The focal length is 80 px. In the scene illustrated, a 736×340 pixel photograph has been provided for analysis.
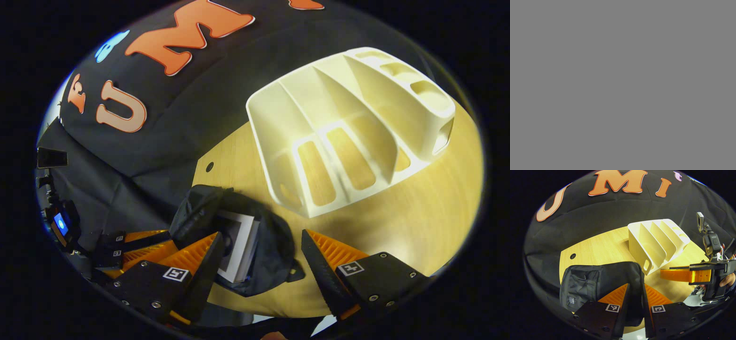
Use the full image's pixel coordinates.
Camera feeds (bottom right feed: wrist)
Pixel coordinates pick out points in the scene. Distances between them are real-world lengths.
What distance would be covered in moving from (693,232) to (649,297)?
3.812 feet

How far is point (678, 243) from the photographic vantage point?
0.362 metres

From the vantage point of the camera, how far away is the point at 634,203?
0.462 m

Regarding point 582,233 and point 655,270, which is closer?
point 655,270

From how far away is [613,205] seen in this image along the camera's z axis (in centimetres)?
42.6

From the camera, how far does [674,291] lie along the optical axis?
27.5 centimetres

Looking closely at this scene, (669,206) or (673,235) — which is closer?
(673,235)

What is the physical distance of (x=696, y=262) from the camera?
0.363 meters

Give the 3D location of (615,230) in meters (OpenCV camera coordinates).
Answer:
(-0.073, -0.253, 0.648)

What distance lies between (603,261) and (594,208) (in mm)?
402

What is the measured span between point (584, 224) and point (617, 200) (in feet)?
1.006

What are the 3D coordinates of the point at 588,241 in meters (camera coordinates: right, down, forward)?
(-0.287, -0.122, 0.572)

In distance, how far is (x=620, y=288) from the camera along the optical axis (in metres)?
0.117

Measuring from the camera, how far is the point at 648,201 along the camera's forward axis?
18.34 inches

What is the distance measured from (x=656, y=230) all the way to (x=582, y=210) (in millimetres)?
498

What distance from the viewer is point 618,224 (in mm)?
614

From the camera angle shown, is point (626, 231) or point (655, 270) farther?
point (626, 231)

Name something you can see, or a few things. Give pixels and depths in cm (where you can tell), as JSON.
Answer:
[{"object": "schoolbag", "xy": [598, 283]}, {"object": "wooden table", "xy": [603, 245], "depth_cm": 52.8}]
